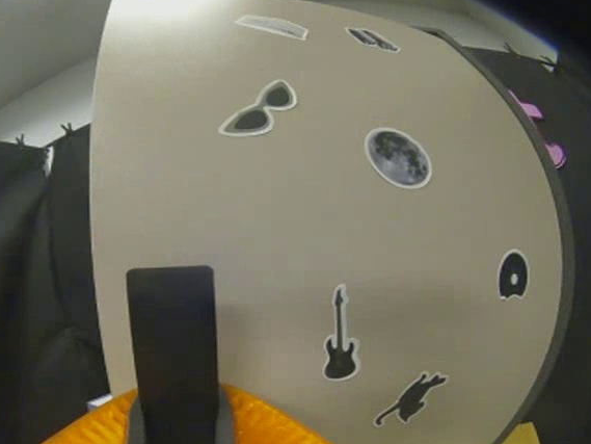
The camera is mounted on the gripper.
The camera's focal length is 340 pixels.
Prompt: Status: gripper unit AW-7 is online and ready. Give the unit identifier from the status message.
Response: The unit identifier is AW-7.

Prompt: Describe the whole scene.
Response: A large beige-grey board fills most of the view, carrying cutout pictures that include sunglasses, a moon, an electric guitar and a dark animal with a long tail. Dark curtains hang behind it on both sides, and pink objects are visible at the right. A black vertical piece and some orange material are in the foreground at the lower left.

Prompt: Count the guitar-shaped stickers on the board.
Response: There is one guitar-shaped sticker.

Prompt: In this photo, does pixel (x=284, y=370) lie less than 31 centimeters from the point the shot was taken from? Answer in JSON.
Response: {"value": true}

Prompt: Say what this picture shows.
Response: It shows a pale board with several mostly black and grey cutout stickers on it, seen from close up with a black gripper part at the bottom of the view.

Prompt: Depth estimate for pixel (x=184, y=84), please. (in cm) Roughly is fine. Answer in JSON.
Response: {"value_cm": 17}

Prompt: is the point at (x=317, y=231) closer than 30 centimeters to the camera
Answer in JSON.
Response: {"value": true}

Prompt: For this image, determine the depth of pixel (x=31, y=272). (in cm) Roughly is fine. Answer in JSON.
Response: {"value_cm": 93}

